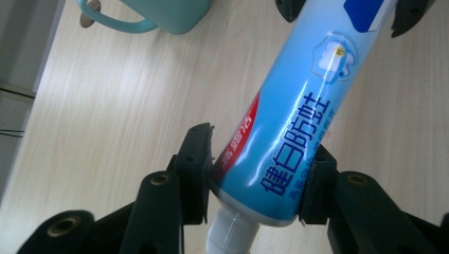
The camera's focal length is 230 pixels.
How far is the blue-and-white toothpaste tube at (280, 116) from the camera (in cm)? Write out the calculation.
Actual size ≈ 2.7 cm
Edges: (252, 103), (323, 136)
Apparent size = sqrt((323 - 252)^2 + (136 - 103)^2) = 78 px
Depth = focal length * actual size / apparent size = 230 * 2.7 / 78 = 8.0 cm
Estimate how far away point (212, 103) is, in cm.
23.3
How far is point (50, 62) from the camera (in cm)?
38.6
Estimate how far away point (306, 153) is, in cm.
7.7
